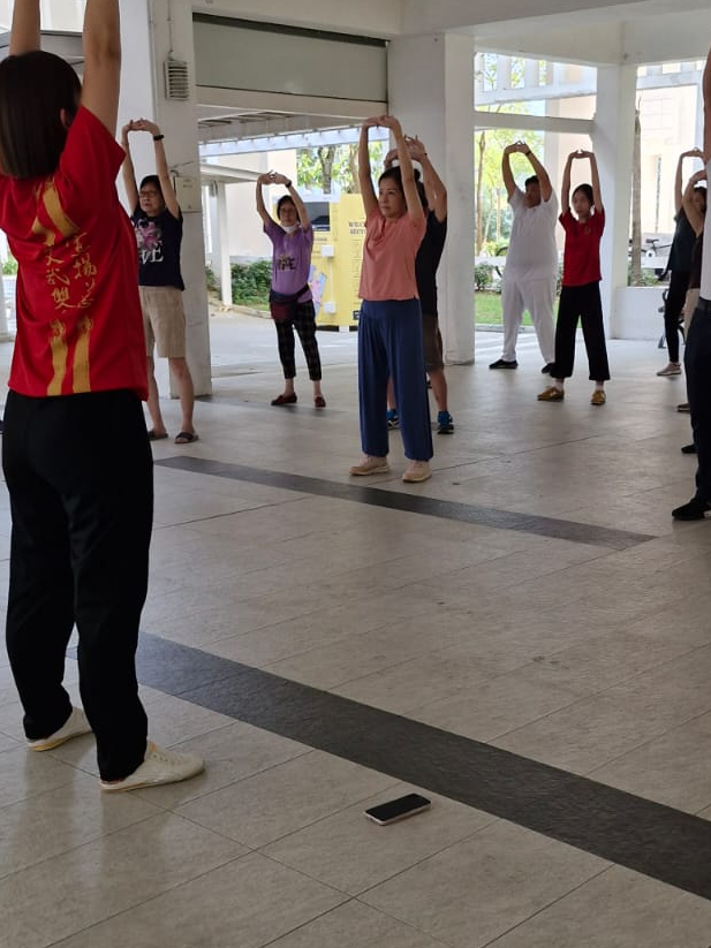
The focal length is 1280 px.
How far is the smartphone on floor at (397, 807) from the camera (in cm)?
293.6
